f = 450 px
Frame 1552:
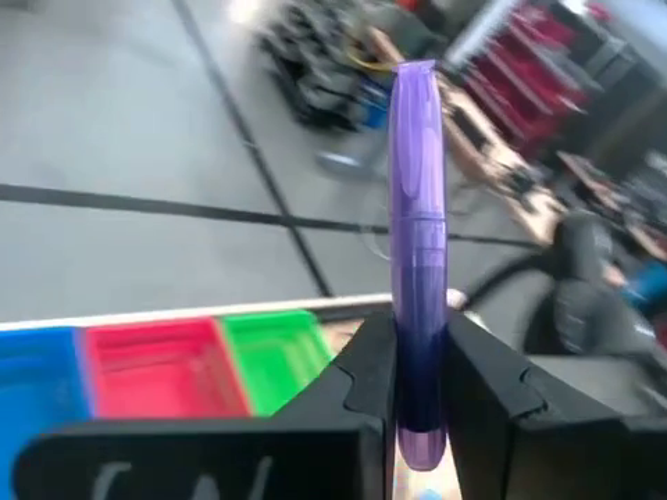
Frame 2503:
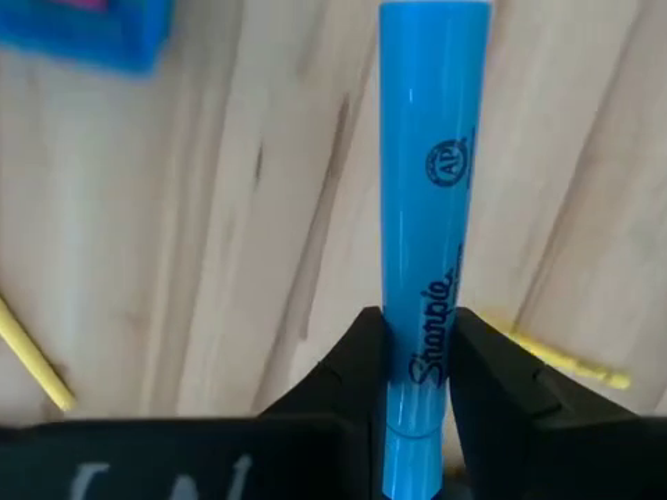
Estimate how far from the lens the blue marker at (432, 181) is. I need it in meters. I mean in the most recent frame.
The range from the camera to the blue marker at (432, 181) is 0.08 m.
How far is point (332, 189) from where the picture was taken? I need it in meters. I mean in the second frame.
The estimated depth of point (332, 189) from the camera is 0.27 m.
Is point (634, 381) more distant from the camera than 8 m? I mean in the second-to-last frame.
no
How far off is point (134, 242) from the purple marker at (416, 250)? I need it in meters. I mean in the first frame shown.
The distance from the purple marker at (416, 250) to point (134, 242) is 1.72 m.
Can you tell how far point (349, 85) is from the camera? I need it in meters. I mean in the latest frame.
From the lens, point (349, 85) is about 0.25 m away.
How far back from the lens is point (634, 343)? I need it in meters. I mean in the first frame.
The z-distance from the camera to point (634, 343) is 0.38 m.
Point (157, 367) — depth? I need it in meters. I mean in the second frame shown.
The z-distance from the camera to point (157, 367) is 0.30 m.
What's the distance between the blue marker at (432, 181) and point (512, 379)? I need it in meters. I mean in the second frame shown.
Taking depth into account, the blue marker at (432, 181) and point (512, 379) are 0.04 m apart.
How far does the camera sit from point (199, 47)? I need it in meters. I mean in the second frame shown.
Point (199, 47) lies at roughly 0.24 m from the camera.
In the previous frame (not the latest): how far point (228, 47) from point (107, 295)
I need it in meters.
The real-world distance between point (228, 47) and point (107, 295) is approximately 2.39 m.
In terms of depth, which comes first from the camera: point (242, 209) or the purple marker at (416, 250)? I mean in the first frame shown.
Of point (242, 209) and the purple marker at (416, 250), nearest the camera position is the purple marker at (416, 250).
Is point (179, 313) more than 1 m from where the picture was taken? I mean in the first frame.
no
